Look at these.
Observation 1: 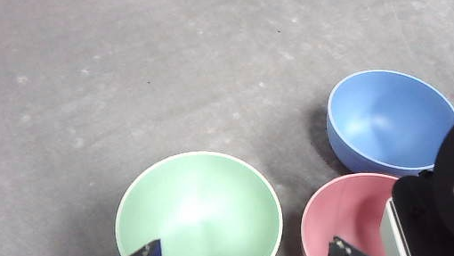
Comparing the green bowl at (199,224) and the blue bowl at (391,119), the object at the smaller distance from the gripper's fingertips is the green bowl.
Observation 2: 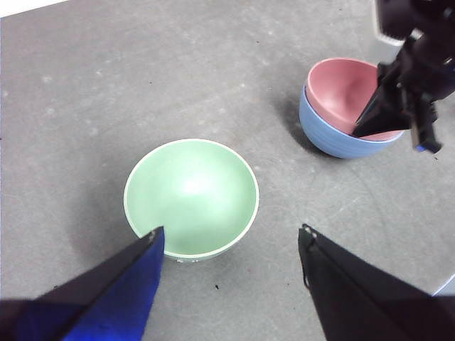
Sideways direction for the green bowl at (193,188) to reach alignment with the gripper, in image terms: right.
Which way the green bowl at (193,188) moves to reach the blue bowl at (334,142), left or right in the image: right.
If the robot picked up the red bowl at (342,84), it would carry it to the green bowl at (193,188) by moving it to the left in the frame.
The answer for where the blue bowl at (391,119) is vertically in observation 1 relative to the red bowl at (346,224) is up.
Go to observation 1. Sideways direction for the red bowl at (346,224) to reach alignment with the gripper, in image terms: left.
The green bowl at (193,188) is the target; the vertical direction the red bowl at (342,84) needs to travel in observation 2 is down.
